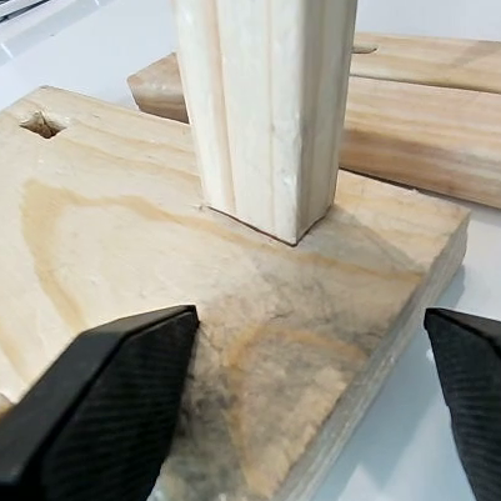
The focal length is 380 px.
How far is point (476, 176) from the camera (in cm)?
14.2
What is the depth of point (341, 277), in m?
0.103
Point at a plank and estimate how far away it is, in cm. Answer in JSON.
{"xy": [266, 34], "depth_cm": 8.2}
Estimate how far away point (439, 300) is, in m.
0.132
